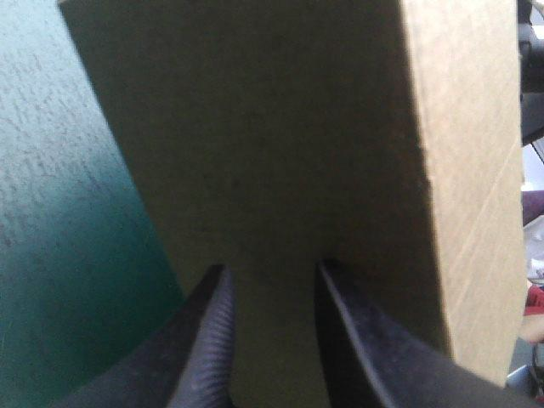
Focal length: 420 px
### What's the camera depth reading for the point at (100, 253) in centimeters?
31.0 cm

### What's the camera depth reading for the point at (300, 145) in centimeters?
10.9 cm

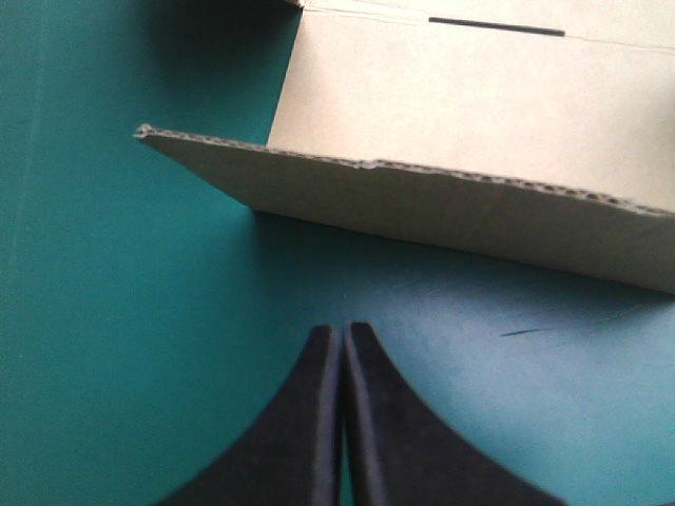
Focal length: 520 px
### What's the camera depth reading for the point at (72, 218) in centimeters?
24.6 cm

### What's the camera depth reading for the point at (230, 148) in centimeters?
12.4 cm

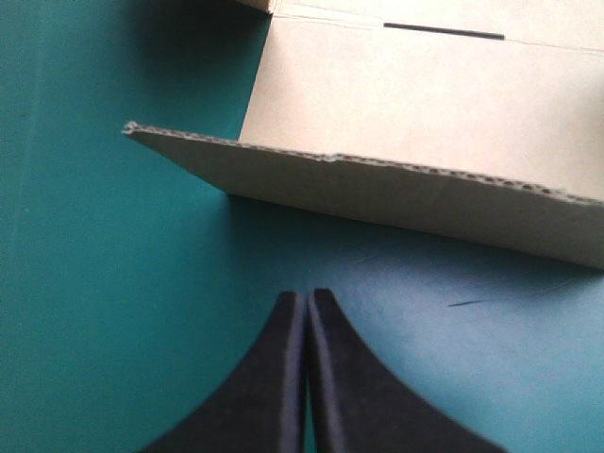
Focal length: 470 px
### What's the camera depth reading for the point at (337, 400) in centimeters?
7.0 cm

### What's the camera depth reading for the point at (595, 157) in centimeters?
21.2 cm

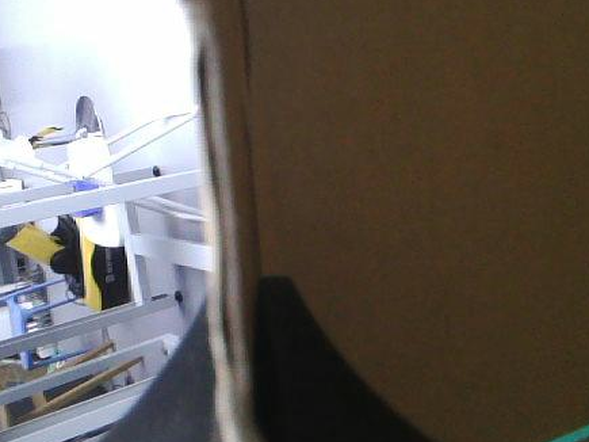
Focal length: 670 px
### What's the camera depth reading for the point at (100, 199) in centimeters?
226.1 cm

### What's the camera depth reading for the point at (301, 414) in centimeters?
7.8 cm

